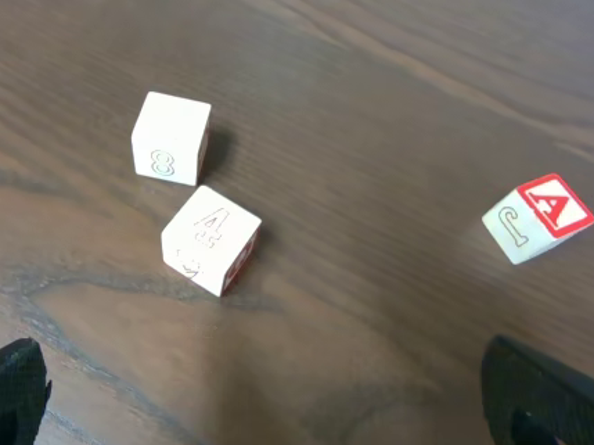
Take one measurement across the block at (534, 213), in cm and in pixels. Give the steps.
Actual size: about 3.1 cm
Edge pixels: (519, 186), (553, 246)
Apparent size = sqrt((553 - 519)^2 + (246 - 186)^2) = 69 px
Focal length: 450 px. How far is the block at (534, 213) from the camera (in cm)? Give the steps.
Depth = focal length * actual size / apparent size = 450 * 3.1 / 69 = 20.2 cm
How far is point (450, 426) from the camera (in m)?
0.18
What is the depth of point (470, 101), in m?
0.28
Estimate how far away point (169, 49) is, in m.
0.27
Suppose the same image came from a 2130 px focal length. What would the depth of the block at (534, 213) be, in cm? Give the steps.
Depth = focal length * actual size / apparent size = 2130 * 3.1 / 69 = 95.7 cm
